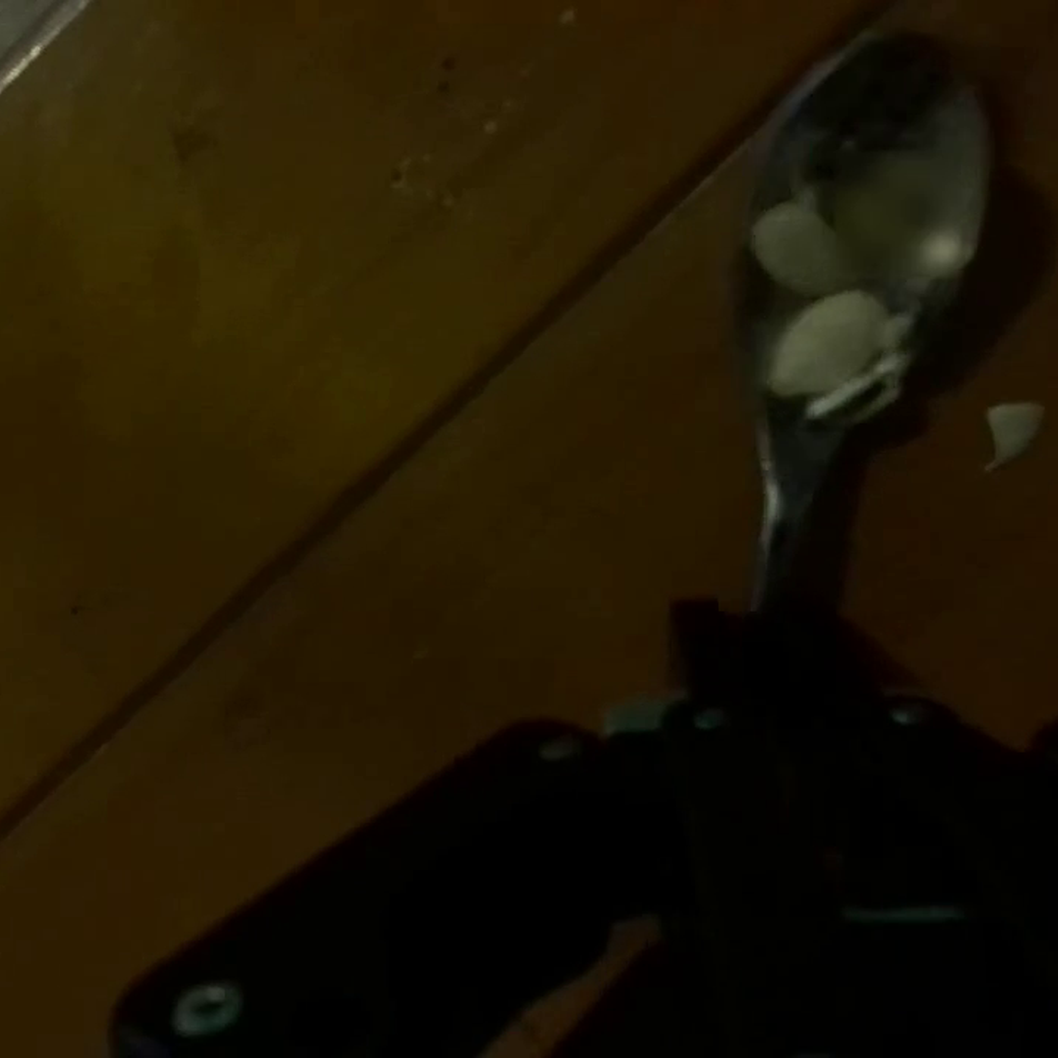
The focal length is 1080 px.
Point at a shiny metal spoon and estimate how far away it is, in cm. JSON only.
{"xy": [877, 134], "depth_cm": 15.8}
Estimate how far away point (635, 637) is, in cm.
17.4
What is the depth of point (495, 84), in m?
0.16
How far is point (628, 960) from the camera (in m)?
0.18
